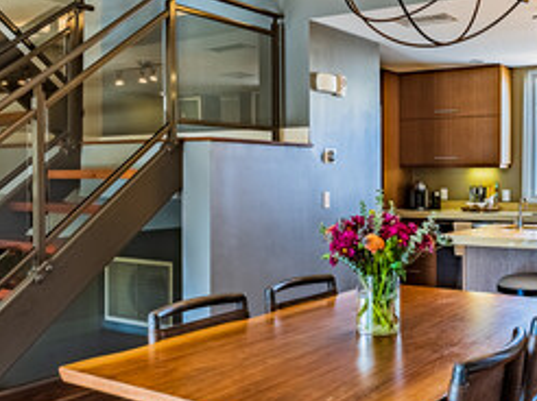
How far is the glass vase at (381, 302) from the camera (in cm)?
250.4
